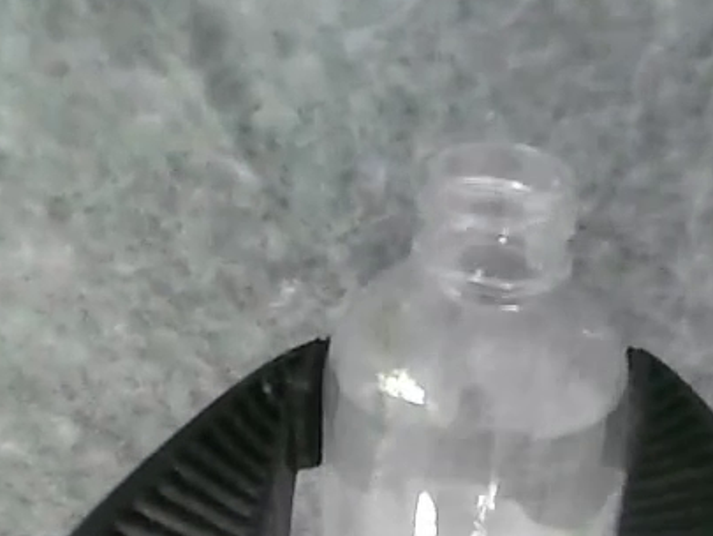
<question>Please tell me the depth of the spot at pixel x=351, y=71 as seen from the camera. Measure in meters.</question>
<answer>Roughly 0.11 m.</answer>
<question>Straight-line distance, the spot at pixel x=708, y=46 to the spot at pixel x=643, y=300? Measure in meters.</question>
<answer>Roughly 0.04 m.</answer>
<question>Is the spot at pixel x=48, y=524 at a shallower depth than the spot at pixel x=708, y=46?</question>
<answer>No.</answer>
